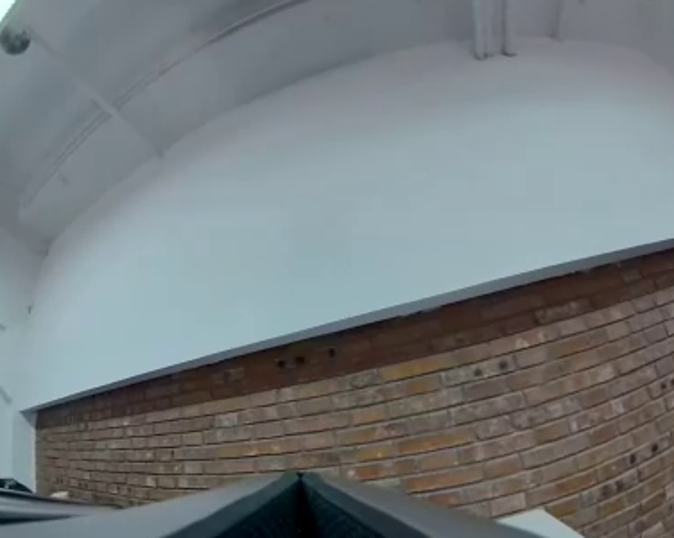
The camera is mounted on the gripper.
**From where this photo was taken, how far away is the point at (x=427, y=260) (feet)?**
about 2.8 feet

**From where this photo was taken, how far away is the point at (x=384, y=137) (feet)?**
about 4.0 feet

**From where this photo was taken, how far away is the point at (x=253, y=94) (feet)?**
about 6.0 feet

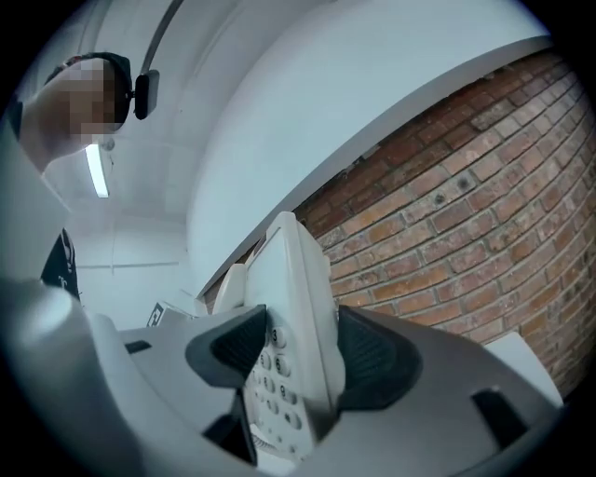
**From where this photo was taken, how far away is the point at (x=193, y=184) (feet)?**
about 6.8 feet

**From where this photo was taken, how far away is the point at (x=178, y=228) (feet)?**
about 8.2 feet

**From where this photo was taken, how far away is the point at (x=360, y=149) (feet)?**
about 1.2 feet

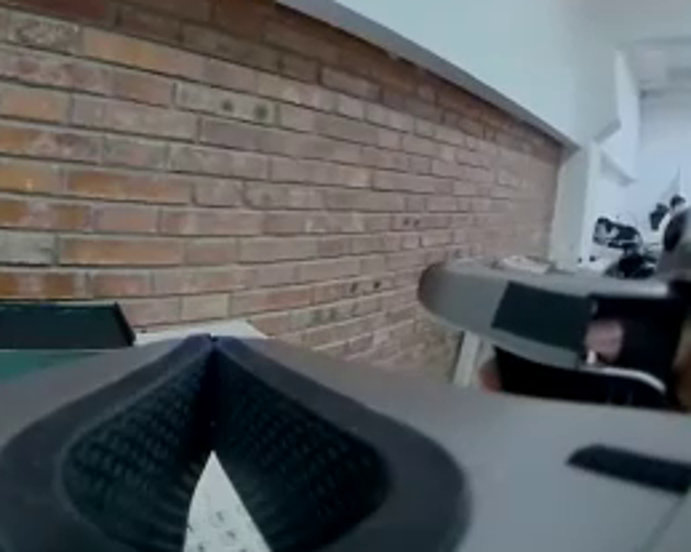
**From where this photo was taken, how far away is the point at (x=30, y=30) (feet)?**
about 1.3 feet

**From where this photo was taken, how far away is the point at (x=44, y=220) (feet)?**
about 1.7 feet

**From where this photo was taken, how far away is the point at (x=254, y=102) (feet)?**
about 2.5 feet

